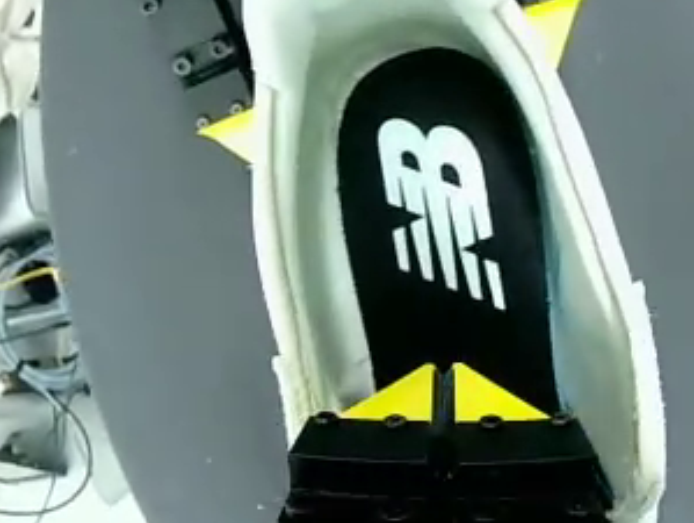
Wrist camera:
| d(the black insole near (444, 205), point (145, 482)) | 21.5 centimetres |
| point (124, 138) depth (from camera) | 20.9 centimetres |
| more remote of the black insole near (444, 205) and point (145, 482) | Point (145, 482) |
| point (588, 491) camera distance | 7.0 centimetres |
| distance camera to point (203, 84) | 13.0 centimetres |
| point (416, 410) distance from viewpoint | 9.7 centimetres |
